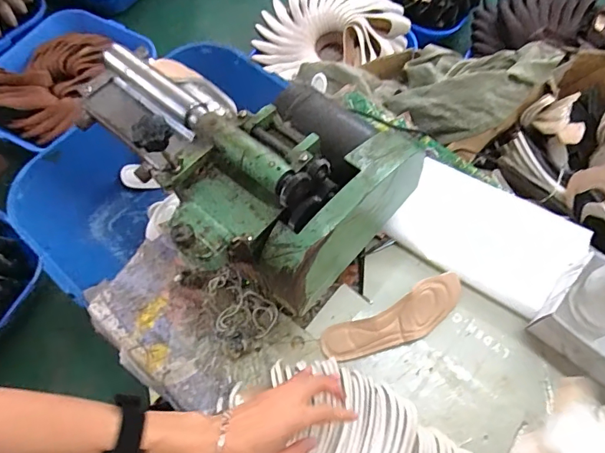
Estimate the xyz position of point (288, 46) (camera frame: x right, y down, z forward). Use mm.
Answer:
(-44, -610, 1503)

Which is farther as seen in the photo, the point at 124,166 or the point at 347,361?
the point at 124,166

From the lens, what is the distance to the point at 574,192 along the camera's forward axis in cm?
98.4

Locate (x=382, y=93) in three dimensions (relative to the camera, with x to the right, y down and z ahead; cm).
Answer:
(22.6, -37.4, 122.7)

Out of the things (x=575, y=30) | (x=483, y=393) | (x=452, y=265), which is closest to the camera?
(x=483, y=393)

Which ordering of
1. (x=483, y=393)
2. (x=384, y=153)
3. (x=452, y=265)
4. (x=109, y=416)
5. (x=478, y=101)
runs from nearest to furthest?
(x=109, y=416) < (x=384, y=153) < (x=483, y=393) < (x=452, y=265) < (x=478, y=101)

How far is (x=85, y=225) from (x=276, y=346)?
1.958 ft

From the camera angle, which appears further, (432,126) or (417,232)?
(432,126)

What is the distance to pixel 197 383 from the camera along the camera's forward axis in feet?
2.106

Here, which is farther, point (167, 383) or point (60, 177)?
point (60, 177)

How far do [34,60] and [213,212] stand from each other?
5.422ft

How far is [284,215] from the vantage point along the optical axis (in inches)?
19.51

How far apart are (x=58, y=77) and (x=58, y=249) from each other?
1141 mm

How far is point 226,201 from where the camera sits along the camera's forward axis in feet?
1.684

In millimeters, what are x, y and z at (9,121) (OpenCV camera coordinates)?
(-1009, -364, 1587)

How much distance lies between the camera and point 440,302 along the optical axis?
646 mm

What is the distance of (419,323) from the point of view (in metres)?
0.636

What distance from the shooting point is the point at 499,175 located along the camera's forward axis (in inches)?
42.31

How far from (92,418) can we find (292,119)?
1.326 feet

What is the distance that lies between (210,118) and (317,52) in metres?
1.157

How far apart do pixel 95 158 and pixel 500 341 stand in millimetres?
928

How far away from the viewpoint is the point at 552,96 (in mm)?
1062

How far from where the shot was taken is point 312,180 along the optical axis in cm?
47.8
